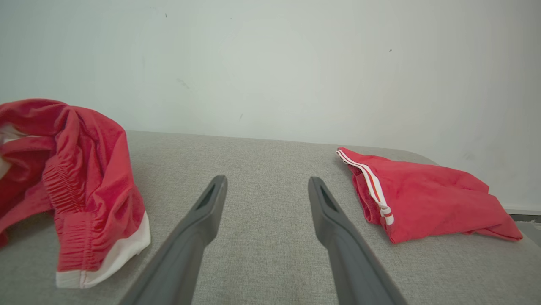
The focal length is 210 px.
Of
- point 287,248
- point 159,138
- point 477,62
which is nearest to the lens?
point 287,248

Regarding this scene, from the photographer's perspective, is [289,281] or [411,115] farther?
[411,115]

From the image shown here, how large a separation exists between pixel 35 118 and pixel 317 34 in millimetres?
535

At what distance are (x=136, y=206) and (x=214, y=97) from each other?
1.427 feet

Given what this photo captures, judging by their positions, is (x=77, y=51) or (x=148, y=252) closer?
(x=148, y=252)

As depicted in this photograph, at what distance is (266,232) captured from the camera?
8.64 inches

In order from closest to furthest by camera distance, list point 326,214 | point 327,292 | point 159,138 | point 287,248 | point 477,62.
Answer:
point 326,214
point 327,292
point 287,248
point 159,138
point 477,62

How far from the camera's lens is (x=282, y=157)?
1.195ft

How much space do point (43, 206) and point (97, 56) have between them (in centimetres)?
54.8

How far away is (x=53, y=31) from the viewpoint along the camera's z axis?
540mm

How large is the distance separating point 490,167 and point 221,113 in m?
0.899

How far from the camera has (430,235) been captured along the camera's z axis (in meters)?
0.238

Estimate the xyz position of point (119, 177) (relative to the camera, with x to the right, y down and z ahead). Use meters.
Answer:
(-0.143, 0.024, 0.196)

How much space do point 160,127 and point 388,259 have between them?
0.659 meters

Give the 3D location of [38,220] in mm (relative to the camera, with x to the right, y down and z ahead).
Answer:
(-255, 76, 217)

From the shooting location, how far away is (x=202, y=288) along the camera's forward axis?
0.169m

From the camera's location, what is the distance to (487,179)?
2.263 feet

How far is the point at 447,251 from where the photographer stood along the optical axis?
221mm

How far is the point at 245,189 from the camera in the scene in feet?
0.902

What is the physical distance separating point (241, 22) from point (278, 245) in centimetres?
51.4

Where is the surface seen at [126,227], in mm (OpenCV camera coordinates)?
(-128, 68, 184)

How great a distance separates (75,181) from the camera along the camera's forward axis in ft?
0.608

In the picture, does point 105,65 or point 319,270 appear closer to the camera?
point 319,270
